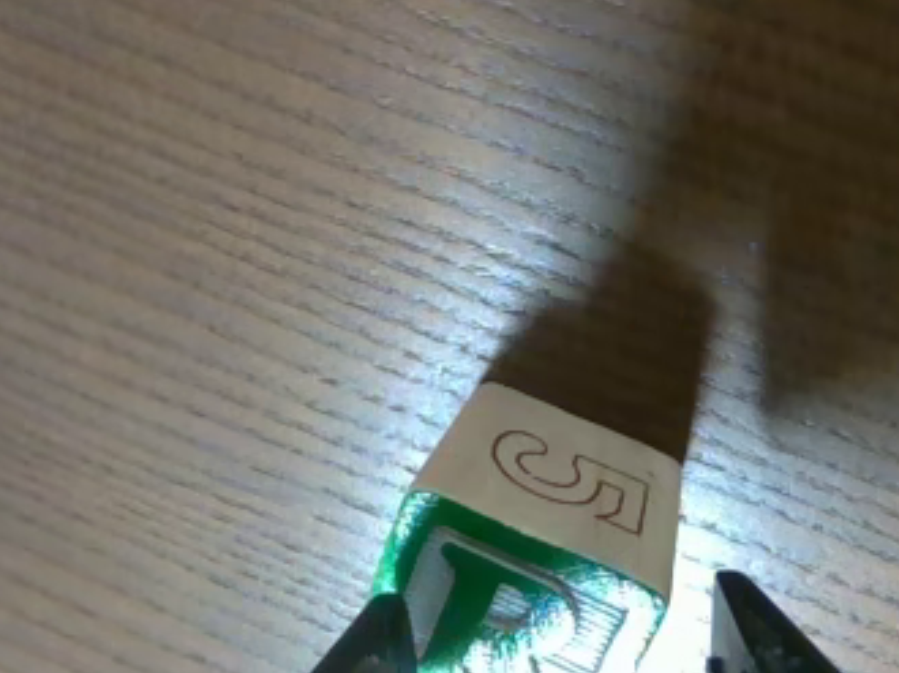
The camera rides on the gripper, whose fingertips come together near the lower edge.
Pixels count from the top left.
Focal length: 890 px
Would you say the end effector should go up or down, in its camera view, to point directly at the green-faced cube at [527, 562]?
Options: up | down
up

